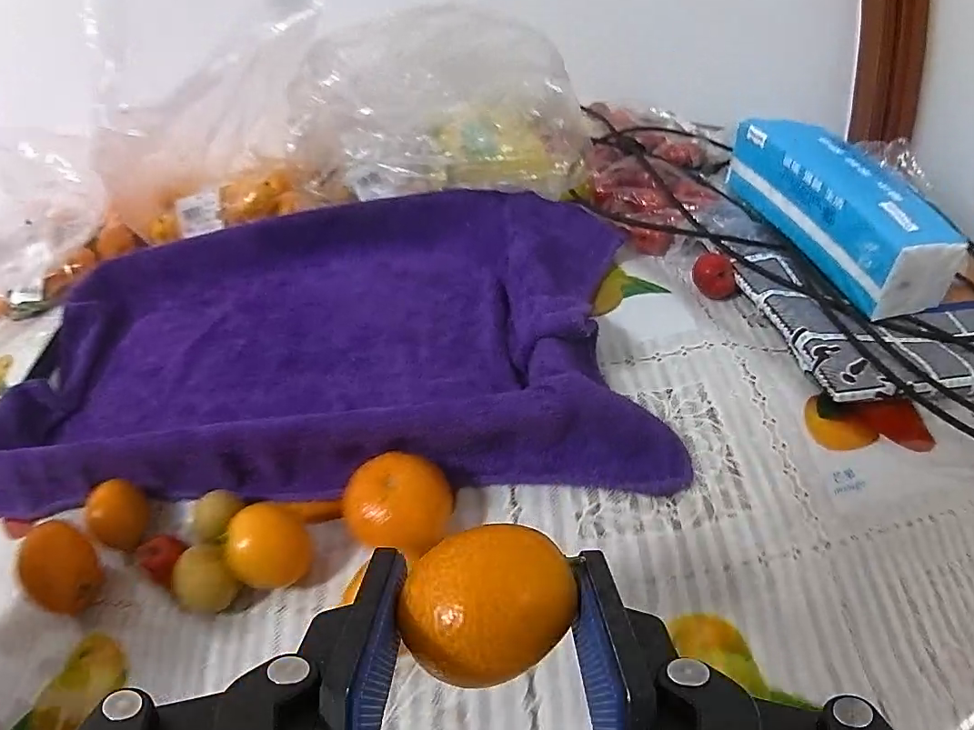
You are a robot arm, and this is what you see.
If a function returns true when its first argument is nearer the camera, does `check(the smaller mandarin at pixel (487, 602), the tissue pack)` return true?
Yes
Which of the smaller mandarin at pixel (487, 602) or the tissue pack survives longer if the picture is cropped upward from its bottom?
The tissue pack
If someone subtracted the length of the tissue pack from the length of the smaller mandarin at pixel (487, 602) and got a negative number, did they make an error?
No
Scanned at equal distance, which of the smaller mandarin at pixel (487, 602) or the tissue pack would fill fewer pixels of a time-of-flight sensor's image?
The smaller mandarin
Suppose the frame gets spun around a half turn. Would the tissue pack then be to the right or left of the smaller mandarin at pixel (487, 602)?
Left
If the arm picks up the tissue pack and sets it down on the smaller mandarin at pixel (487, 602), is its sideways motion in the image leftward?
Yes
